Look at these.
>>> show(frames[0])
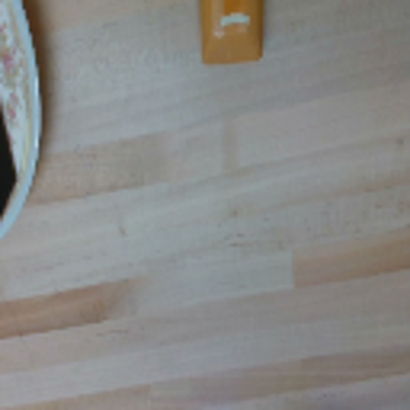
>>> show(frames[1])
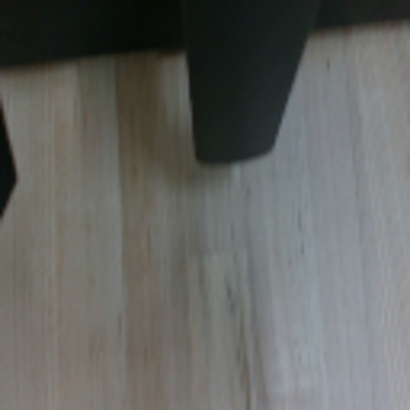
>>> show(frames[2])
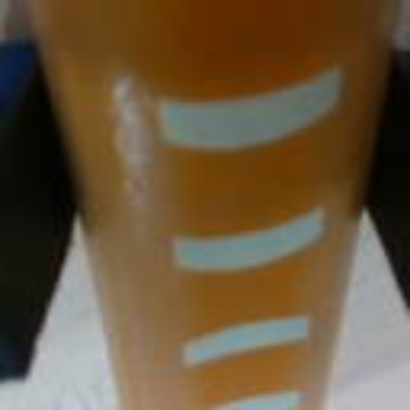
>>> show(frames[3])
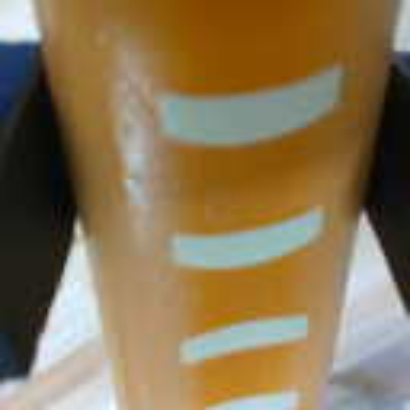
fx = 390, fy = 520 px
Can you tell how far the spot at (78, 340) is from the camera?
The scene depth at the spot at (78, 340) is 336 mm.

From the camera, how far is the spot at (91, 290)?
From the viewpoint of this photo, the spot at (91, 290) is 310 mm away.

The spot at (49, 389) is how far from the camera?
The scene depth at the spot at (49, 389) is 358 mm.

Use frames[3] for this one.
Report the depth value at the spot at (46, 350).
As far as I can tell, the spot at (46, 350) is 335 mm from the camera.

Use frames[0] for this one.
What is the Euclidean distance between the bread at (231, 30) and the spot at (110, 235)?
The vector from the bread at (231, 30) to the spot at (110, 235) has a length of 184 mm.

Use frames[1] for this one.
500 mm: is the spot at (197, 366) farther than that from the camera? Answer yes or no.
No.

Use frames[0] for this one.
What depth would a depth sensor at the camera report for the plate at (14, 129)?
From the lens, the plate at (14, 129) is about 332 mm away.

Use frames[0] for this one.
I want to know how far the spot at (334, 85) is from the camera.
The photo places the spot at (334, 85) at a depth of 331 mm.

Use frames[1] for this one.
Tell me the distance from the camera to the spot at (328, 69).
The distance between the lens and the spot at (328, 69) is 217 mm.

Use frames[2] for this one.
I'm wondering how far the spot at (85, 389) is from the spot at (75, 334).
Taking depth into account, the spot at (75, 334) and the spot at (85, 389) are 17 mm apart.

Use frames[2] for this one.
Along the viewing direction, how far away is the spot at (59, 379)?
The photo places the spot at (59, 379) at a depth of 106 mm.

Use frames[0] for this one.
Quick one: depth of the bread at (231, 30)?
The z-distance from the camera to the bread at (231, 30) is 294 mm.

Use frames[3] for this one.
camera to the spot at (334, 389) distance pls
The distance from the camera to the spot at (334, 389) is 435 mm.

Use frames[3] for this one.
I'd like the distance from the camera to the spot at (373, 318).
The spot at (373, 318) is at a depth of 389 mm.

